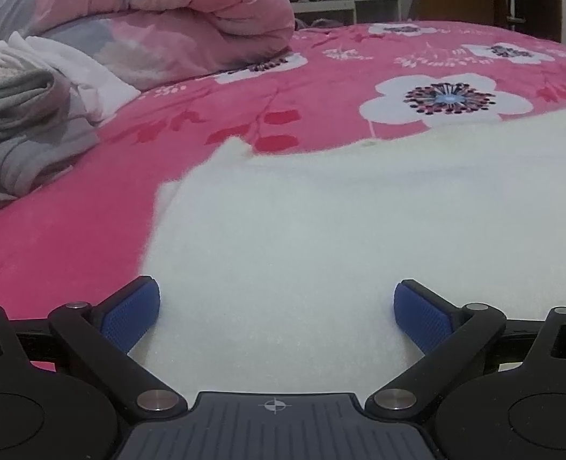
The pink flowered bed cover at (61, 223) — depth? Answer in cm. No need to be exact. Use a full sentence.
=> In camera coordinates, the pink flowered bed cover at (61, 223) has a depth of 30 cm.
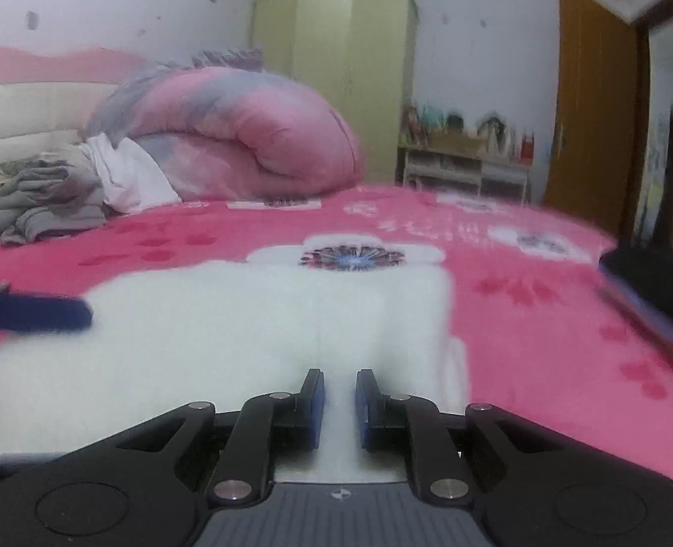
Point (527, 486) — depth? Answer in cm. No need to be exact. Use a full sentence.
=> In camera coordinates, point (527, 486) has a depth of 5 cm.
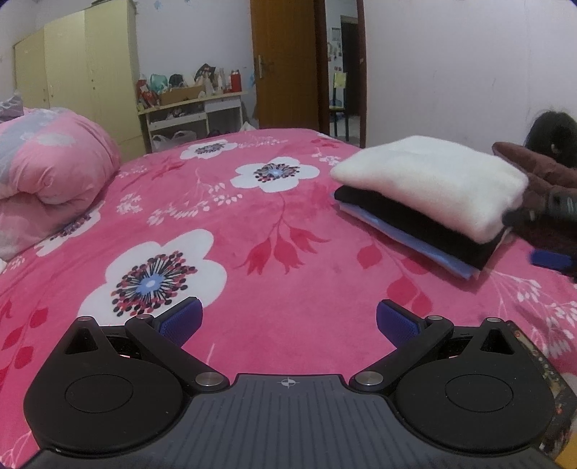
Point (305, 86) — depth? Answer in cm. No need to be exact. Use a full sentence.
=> In camera coordinates, point (305, 86) has a depth of 225 cm.
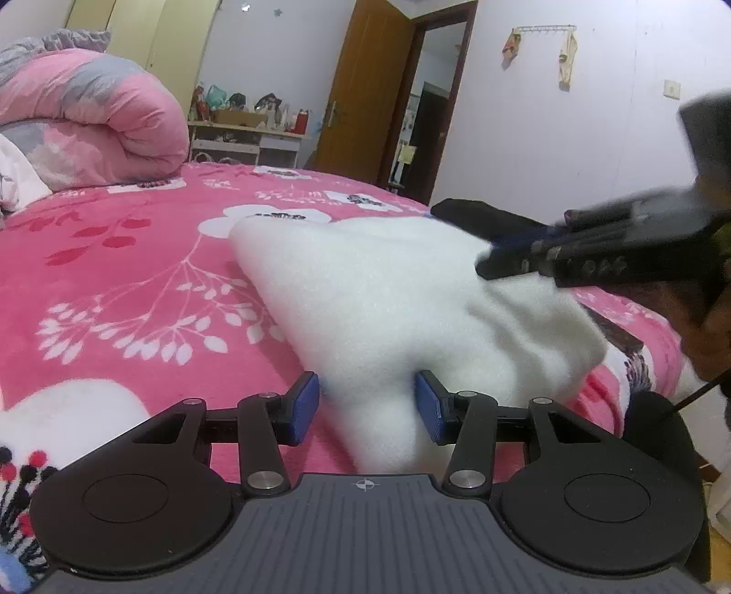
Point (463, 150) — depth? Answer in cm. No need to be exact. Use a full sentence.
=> In camera coordinates, point (463, 150) has a depth of 200 cm.
